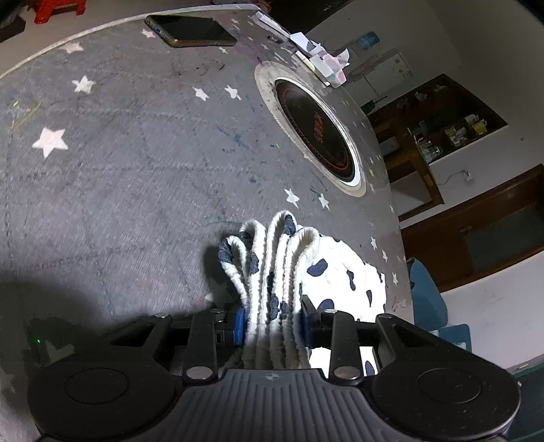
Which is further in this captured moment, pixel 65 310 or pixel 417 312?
pixel 417 312

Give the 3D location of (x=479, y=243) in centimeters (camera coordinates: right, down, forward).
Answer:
(201.7, 4.1, 187.5)

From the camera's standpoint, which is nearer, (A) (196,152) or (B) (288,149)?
(A) (196,152)

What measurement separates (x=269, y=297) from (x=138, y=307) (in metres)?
0.07

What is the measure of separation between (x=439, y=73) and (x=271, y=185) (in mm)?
5291

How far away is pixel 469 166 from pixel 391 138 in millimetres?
1858

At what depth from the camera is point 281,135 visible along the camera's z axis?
31.4 cm

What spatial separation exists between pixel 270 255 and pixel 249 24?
623 mm

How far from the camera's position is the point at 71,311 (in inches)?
3.74

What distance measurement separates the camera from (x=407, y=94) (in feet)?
12.35

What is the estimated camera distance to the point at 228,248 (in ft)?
0.47

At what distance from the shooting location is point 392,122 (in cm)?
230.6

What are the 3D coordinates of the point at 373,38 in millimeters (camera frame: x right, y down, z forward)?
(1767, -3535, 3136)

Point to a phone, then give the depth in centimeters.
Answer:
(190, 30), 25.0 centimeters

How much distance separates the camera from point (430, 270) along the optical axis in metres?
2.16

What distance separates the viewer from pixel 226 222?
0.19 m

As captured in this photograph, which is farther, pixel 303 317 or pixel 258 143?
pixel 258 143

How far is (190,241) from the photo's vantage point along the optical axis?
166 mm

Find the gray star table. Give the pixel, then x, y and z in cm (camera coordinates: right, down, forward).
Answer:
(135, 153), at (-9.8, -6.2, 15.5)

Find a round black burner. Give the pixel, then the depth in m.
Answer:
(316, 133), 0.423 m

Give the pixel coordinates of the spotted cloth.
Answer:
(343, 275)
